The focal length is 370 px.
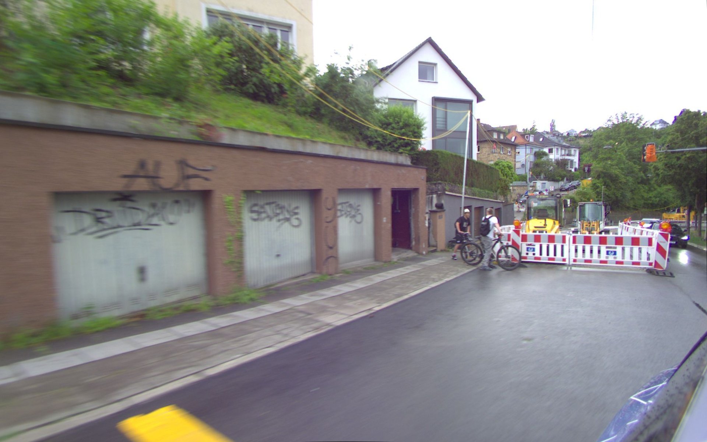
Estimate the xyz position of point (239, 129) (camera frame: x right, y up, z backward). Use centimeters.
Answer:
(-236, 183, -791)

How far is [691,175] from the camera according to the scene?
25768mm

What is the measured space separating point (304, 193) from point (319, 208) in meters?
0.49

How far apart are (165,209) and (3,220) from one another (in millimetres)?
2009

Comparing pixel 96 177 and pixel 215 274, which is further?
pixel 215 274

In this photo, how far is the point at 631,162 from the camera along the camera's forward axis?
61707 millimetres

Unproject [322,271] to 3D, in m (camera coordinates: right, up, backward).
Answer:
(-0.62, -1.25, -8.75)

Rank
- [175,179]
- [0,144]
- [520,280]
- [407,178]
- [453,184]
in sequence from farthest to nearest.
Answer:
[453,184]
[407,178]
[520,280]
[175,179]
[0,144]

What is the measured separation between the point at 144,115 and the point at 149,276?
2.42 metres

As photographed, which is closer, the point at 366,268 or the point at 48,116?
the point at 48,116

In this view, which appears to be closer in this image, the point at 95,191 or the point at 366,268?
the point at 95,191

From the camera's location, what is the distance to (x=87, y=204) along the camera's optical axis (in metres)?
4.99

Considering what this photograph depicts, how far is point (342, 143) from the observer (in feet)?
35.4

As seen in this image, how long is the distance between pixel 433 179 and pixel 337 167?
877 cm

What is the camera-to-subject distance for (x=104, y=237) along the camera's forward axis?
5.13m

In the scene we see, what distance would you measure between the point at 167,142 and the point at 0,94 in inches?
73.8

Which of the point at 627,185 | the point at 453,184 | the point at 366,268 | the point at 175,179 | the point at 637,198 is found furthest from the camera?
the point at 637,198

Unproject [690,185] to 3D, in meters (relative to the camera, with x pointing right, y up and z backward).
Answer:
(28.13, 2.44, -30.04)

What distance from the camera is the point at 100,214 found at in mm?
5126

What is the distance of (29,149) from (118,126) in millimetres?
1328

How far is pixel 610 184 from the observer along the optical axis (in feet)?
196

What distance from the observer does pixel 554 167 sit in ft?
252

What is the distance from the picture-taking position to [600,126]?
7407cm
